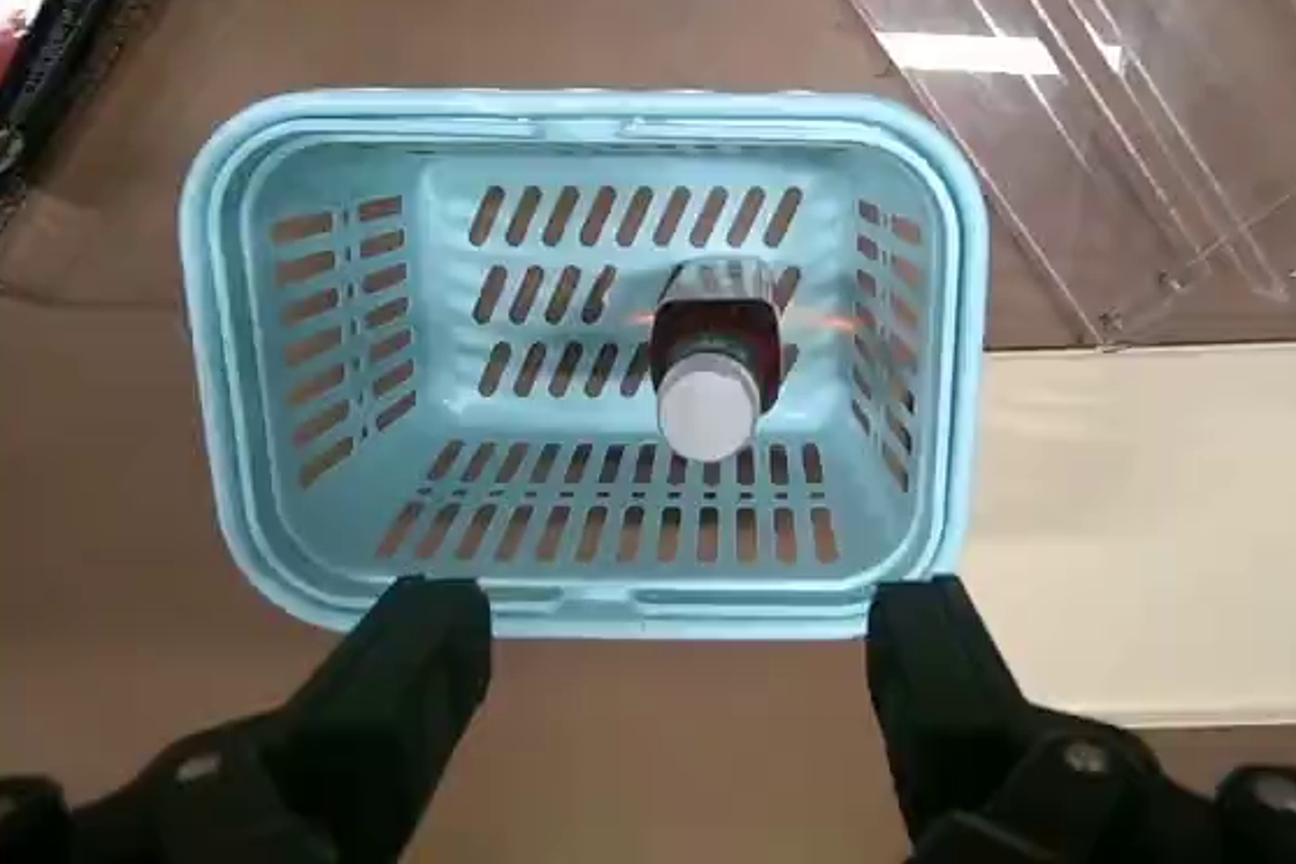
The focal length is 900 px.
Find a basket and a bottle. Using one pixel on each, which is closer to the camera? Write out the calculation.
Basket: at (423, 272), depth ≈ 53.3 cm
Bottle: at (714, 340), depth ≈ 38.4 cm
Depths: 38.4 < 53.3
Closer to the camera: bottle
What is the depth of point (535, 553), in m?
0.424
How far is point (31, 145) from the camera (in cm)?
50.6
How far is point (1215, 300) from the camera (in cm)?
54.3
